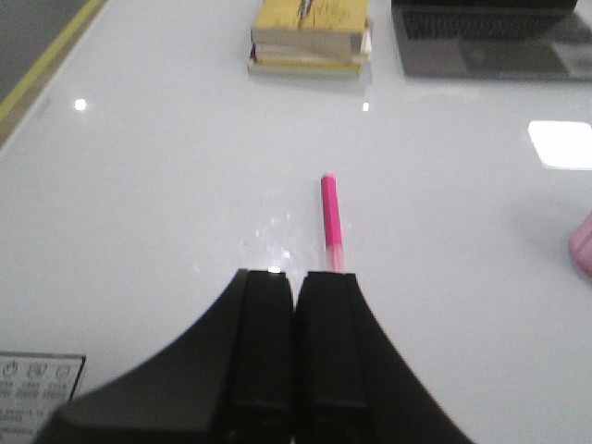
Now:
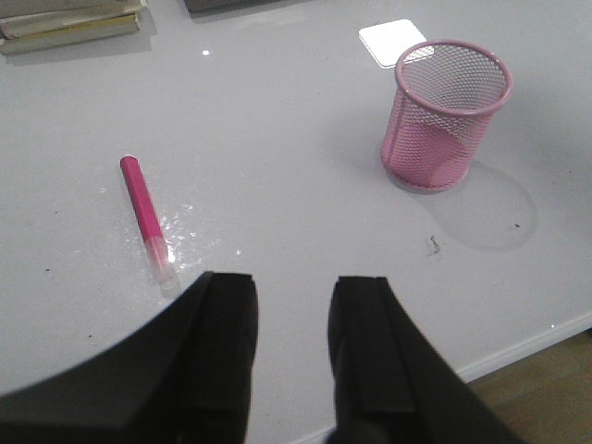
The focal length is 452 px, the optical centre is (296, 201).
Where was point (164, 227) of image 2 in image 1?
[344, 240]
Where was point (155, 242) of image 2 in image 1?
[337, 250]
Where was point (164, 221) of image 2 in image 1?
[345, 236]
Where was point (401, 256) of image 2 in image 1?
[571, 346]
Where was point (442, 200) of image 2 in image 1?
out of view
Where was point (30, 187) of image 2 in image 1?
[246, 176]
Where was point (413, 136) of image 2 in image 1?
out of view
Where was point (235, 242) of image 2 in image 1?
[404, 275]
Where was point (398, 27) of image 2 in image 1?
out of view
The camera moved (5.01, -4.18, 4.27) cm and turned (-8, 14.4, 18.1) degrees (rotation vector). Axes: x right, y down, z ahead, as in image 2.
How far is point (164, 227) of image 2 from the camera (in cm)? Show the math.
Match in image 1: (344, 240)
Lens distortion: small
Corrected for the turn = (344, 240) rotated by (8, -14.4, -18.1) degrees = (231, 179)
Disparity in x = 231 − 164 = 67 px
Pixels from centre = 231 − 296 = -65 px
Depth = (focal length × move right − pixels from centre × move ahead) ÷ disparity = (452 × 5.01 − (-65) × 4.27) ÷ 67 = (2264.52 − (-277.55)) ÷ 67 = 2542.07 ÷ 67 = 37.9 cm
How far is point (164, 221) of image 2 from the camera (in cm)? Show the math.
Match in image 1: (345, 236)
Lens distortion: small
Corrected for the turn = (345, 236) rotated by (8, -14.4, -18.1) degrees = (231, 174)
Disparity in x = 231 − 164 = 67 px
Pixels from centre = 231 − 296 = -65 px
Depth = (focal length × move right − pixels from centre × move ahead) ÷ disparity = (452 × 5.01 − (-65) × 4.27) ÷ 67 = (2264.52 − (-277.55)) ÷ 67 = 2542.07 ÷ 67 = 37.9 cm
